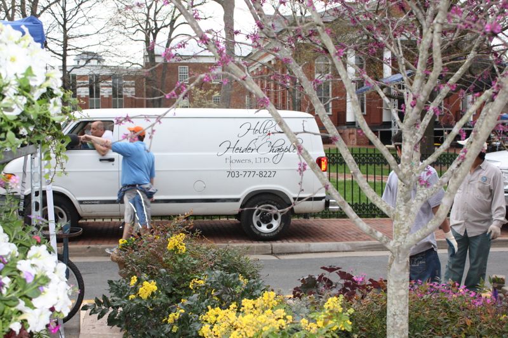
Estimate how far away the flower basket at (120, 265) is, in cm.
563.3
